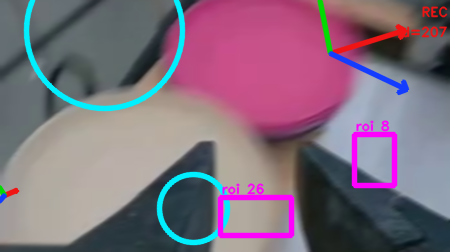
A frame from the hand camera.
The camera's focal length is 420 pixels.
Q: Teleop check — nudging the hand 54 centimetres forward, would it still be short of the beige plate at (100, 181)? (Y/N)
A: N.
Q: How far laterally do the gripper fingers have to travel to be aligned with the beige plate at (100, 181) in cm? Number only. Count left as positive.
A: 11.6
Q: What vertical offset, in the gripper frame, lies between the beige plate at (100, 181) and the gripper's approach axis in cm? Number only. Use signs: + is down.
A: 14.1
